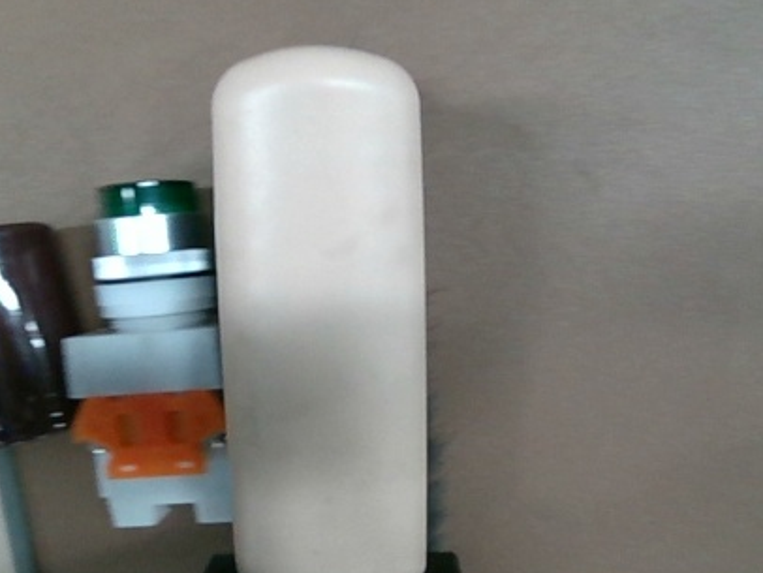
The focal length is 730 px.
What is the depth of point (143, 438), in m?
0.172
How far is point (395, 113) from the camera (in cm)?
12.9
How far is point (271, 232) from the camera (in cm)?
12.8
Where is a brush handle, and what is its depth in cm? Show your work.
Pixel: (314, 124)
Endpoints: (228, 413), (425, 408)
Size in the image = √((425 − 228)² + (413 − 408)²) = 197 px
Real size ≈ 3.7 cm
Depth = focal length × real size / size in the image = 730 × 3.7 / 197 = 13.7 cm
